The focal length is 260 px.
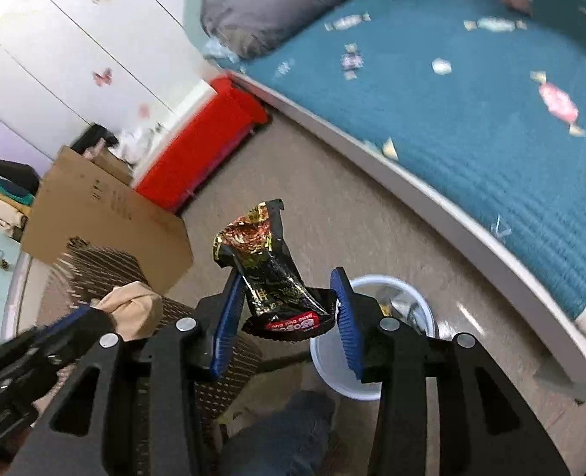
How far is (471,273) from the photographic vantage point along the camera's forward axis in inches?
23.75

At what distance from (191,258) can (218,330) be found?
1281mm

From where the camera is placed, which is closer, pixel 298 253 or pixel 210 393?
pixel 210 393

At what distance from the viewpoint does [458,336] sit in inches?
2.67

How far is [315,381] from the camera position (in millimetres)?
724

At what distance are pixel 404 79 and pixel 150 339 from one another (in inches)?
22.45

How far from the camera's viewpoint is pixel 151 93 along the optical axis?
1.21 metres

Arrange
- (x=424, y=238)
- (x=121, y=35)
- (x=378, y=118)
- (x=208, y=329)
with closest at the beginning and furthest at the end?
(x=208, y=329) < (x=378, y=118) < (x=424, y=238) < (x=121, y=35)

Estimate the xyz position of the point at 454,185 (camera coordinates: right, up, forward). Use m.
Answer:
(0.226, 0.067, 0.315)

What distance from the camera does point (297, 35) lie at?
0.78 metres

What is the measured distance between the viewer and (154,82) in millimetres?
1175

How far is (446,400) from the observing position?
0.181 feet

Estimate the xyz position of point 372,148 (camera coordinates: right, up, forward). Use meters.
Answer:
(0.143, 0.156, 0.436)

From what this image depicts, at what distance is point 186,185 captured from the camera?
1351mm

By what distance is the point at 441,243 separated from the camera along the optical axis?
0.69 meters

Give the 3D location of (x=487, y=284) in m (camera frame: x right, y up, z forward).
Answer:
(0.523, -0.143, 0.567)

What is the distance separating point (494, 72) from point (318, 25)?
70.5 cm

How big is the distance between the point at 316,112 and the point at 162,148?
3.193ft

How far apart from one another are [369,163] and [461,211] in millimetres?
244

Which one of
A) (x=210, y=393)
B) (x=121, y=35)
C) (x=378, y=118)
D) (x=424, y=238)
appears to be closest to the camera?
(x=210, y=393)

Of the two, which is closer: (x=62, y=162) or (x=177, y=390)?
(x=177, y=390)

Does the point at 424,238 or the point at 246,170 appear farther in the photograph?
the point at 246,170

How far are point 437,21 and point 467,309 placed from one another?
30.49 inches
